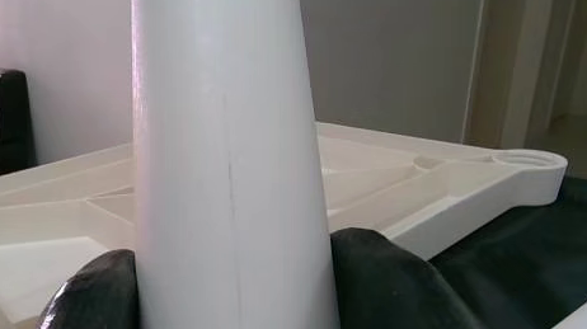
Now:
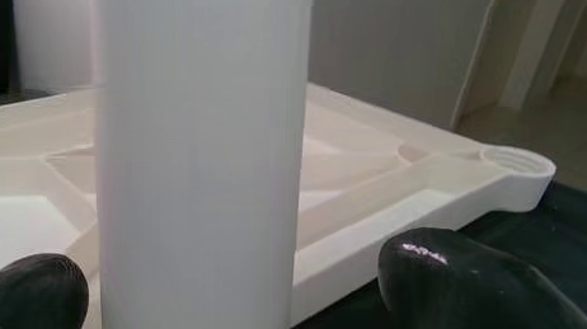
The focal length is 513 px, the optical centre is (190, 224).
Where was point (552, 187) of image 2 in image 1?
[567, 179]
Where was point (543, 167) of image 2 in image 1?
[554, 161]
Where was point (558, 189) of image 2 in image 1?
[574, 183]
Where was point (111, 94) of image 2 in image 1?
moved
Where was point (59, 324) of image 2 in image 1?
on the gripper
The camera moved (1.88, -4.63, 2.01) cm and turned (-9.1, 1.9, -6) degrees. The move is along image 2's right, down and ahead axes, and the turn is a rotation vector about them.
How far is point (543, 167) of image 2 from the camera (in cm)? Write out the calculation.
Match in image 1: (554, 161)
Lens distortion: small
Without the rotation = (554, 161) rotated by (9.1, -1.9, 6) degrees = (547, 117)
Parallax in y = 117 - 167 = -50 px
Pixels from centre = 117 - 224 = -107 px
Depth = (focal length * move down - pixels from centre * move ahead) / parallax = (513 * (-4.63) - (-107) * 2.01) / (-50) = (-2375.19 - (-215.07)) / (-50) = -2160.12 / (-50) = 43.2 cm
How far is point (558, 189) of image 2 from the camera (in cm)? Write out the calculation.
Match in image 1: (574, 183)
Lens distortion: small
Without the rotation = (574, 183) rotated by (9.1, -1.9, 6) degrees = (561, 141)
Parallax in y = 141 - 189 = -48 px
Pixels from centre = 141 - 224 = -83 px
Depth = (focal length * move down - pixels from centre * move ahead) / parallax = (513 * (-4.63) - (-83) * 2.01) / (-48) = (-2375.19 - (-166.83)) / (-48) = -2208.36 / (-48) = 46.0 cm
